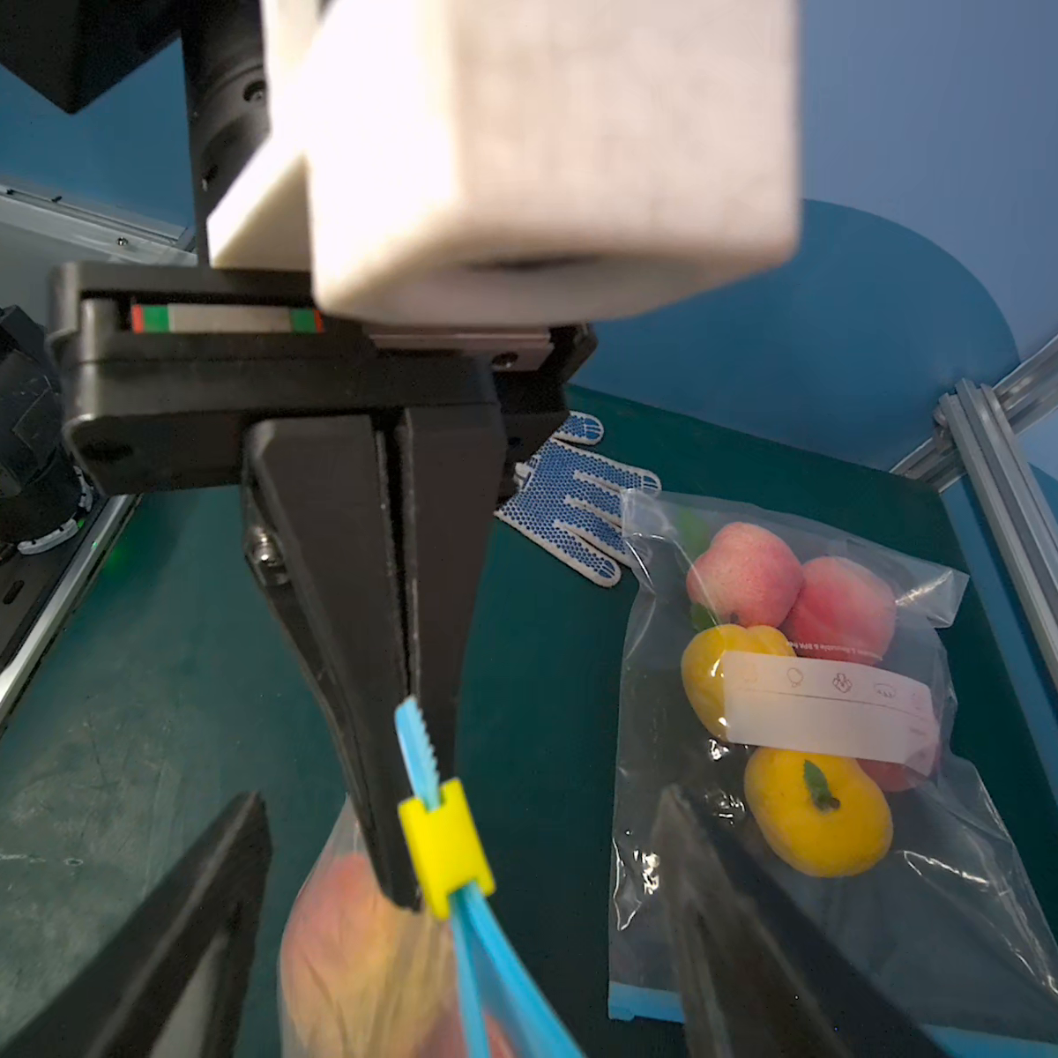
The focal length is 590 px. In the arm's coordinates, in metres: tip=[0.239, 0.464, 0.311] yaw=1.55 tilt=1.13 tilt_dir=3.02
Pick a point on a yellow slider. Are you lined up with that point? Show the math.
Yellow slider: at (444, 847)
Going straight down, the gripper lands at: (456, 837)
Gap right in the image ≈ -0.004 m
Gap up in the image ≈ -0.002 m
Image right, in the arm's axes = (cos(yaw), sin(yaw)) = (cos(1.55), sin(1.55)) = (0.021, 1.000)
Image up, in the arm's axes = (-sin(yaw), cos(yaw)) = (-1.000, 0.021)
Move = gap right · image right + gap up · image up = -0.004 · (0.021, 1.000) + (-0.002) · (-1.000, 0.021) = (0.002, -0.004) m
Target = tip + move = (0.239, 0.464) + (0.002, -0.004) = (0.241, 0.460) m
Distance to move = √(0.002² + (-0.004)²) = 0.004 m
Lined up (within 0.02 m)? 0.004 < 0.02, so yes
